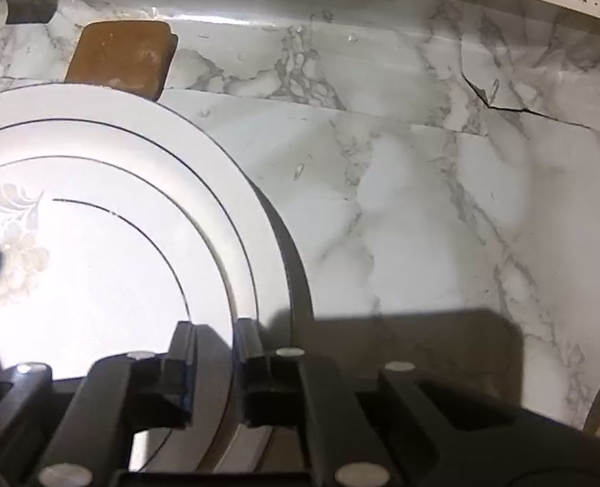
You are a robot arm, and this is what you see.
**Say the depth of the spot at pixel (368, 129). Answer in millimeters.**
~244 millimeters.

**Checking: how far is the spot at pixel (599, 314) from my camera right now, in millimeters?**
~221 millimeters.

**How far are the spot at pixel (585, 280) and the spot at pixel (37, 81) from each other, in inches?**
~12.3 inches.

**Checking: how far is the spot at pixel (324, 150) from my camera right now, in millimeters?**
~237 millimeters.

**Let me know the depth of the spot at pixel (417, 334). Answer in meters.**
~0.211 meters.

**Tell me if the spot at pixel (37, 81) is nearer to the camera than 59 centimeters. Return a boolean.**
True

